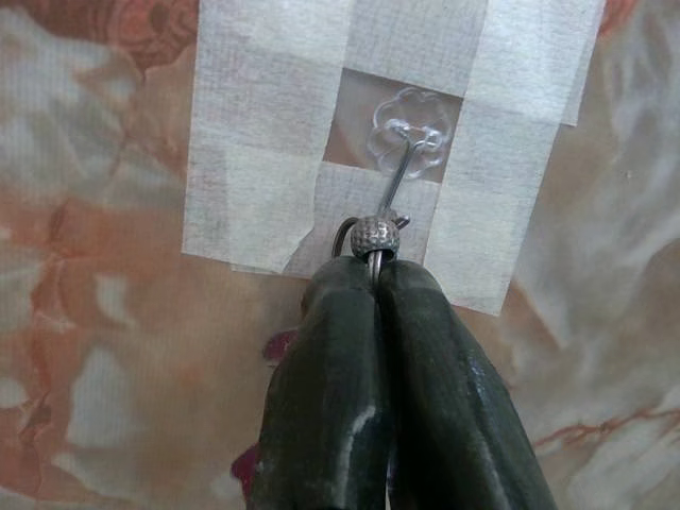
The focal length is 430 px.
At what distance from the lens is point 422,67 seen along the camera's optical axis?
112 millimetres

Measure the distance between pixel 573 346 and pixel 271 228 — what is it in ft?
0.382

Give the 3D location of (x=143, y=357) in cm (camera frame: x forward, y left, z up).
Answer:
(12.8, 5.8, -3.2)

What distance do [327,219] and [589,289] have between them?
0.097 meters

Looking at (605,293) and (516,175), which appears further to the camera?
(605,293)

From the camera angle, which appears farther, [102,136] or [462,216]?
[462,216]

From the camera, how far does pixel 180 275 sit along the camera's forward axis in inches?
4.76

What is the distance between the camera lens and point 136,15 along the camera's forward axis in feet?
0.319

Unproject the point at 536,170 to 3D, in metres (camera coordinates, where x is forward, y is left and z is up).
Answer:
(0.129, -0.060, 0.025)

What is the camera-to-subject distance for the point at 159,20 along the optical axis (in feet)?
0.322

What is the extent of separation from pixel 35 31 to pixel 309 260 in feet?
0.277

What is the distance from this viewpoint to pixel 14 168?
0.341ft

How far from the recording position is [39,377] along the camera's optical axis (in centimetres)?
12.4

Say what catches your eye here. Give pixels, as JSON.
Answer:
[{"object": "key ring", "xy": [374, 235]}, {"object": "clear hook", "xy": [409, 143]}]

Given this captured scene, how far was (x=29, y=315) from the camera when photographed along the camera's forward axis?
0.117 metres

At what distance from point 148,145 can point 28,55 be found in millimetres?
30

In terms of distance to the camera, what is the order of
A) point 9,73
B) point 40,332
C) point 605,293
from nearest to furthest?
point 9,73 < point 40,332 < point 605,293

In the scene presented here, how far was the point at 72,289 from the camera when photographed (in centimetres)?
11.7
